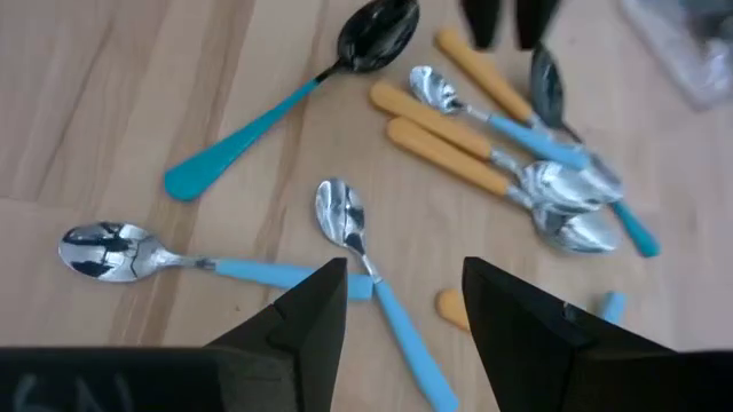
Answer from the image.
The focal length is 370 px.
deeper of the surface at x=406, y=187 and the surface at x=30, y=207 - the surface at x=406, y=187
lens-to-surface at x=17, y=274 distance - 172 mm
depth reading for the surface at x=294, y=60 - 243 mm
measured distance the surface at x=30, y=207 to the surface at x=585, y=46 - 436 mm
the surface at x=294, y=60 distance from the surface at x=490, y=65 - 153 mm
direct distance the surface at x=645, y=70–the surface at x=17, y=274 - 516 mm
